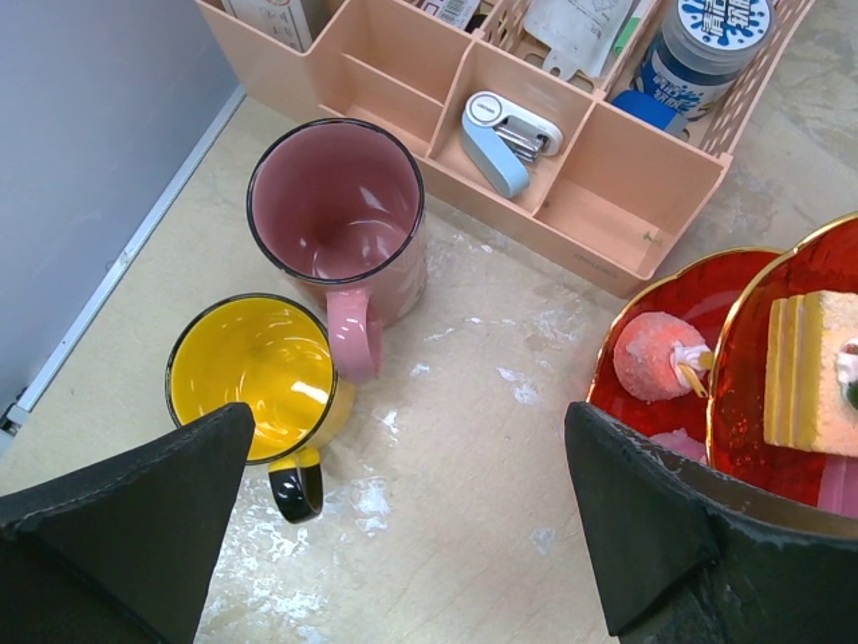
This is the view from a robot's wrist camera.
### Counting pixel rows from the top of the image, which of the stapler or the yellow mug at (255, 349) has the lower row index?
[A] the stapler
[B] the yellow mug
[A] the stapler

### If the robot finishes with the yellow mug at (255, 349) and moves on to the stapler, is its sideways motion in the image to the right or left?
[A] left
[B] right
[B] right

### Picture this frame reflected across its vertical center line. On which side of the stapler, right or left, does the pink mug at (335, 191) land?
[A] left
[B] right
[B] right

### If a level laser beam moves downward across the image from its top, which of the yellow mug at (255, 349) or the stapler does it cross first?
[A] the stapler
[B] the yellow mug
[A] the stapler

